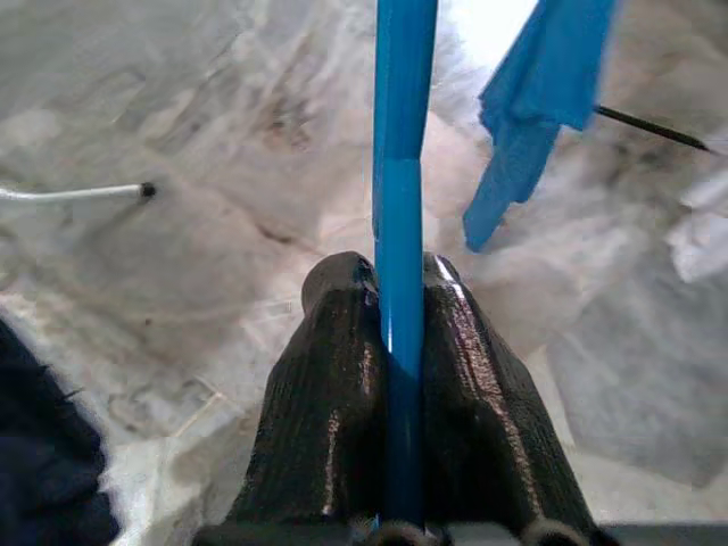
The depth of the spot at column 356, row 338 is 6.5 centimetres.
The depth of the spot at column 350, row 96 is 110.9 centimetres.
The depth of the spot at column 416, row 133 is 8.0 centimetres.
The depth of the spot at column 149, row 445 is 71.3 centimetres.
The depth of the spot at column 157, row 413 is 73.8 centimetres.
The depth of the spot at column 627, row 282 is 86.1 centimetres.
